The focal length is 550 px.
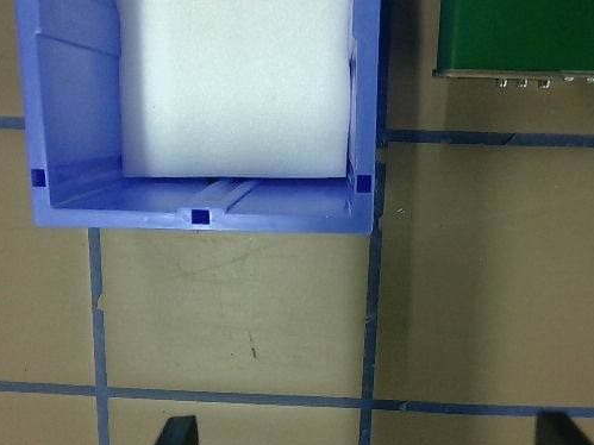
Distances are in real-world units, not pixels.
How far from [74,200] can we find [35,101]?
64 mm

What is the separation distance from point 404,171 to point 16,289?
35.6 cm

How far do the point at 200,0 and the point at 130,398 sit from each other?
0.35 m

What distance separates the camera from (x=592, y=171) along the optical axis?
0.43 meters

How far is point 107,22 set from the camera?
0.40 metres

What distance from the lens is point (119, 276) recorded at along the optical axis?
489mm

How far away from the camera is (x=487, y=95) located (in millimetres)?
430

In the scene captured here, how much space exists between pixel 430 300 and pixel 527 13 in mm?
237

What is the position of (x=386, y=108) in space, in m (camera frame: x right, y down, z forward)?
(0.071, -0.091, 0.438)

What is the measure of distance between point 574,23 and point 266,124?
0.722 feet

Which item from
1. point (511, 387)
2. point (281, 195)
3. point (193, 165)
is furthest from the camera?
point (511, 387)

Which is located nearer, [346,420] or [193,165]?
[193,165]

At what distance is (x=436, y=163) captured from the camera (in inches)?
17.48

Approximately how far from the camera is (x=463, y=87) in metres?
0.43

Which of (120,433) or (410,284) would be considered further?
(120,433)

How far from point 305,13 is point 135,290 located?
10.76 inches

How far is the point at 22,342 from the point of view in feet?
1.68

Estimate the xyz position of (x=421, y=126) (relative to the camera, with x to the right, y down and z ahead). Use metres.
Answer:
(0.100, -0.077, 0.439)

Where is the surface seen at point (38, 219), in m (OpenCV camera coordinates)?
(-0.153, -0.002, 0.335)

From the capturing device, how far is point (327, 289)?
1.556 feet

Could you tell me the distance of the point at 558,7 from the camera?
344mm

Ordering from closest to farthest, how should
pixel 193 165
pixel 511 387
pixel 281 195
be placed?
pixel 281 195 → pixel 193 165 → pixel 511 387

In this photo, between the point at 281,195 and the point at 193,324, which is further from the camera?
the point at 193,324
